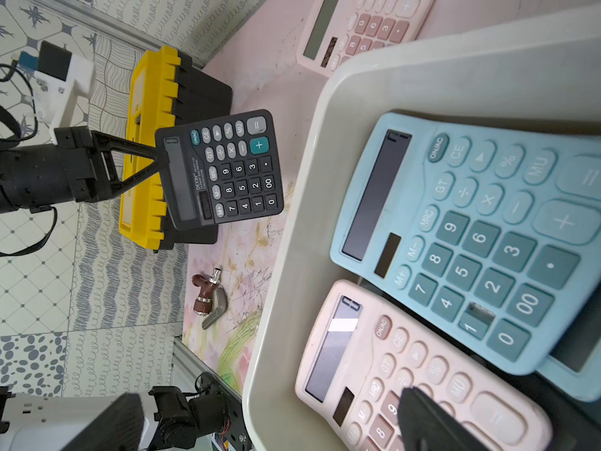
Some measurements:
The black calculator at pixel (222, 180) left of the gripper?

yes

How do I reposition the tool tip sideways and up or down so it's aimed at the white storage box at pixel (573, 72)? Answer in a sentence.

I'd say 13 cm right and 10 cm up.

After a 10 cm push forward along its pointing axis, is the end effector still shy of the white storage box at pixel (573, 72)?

no

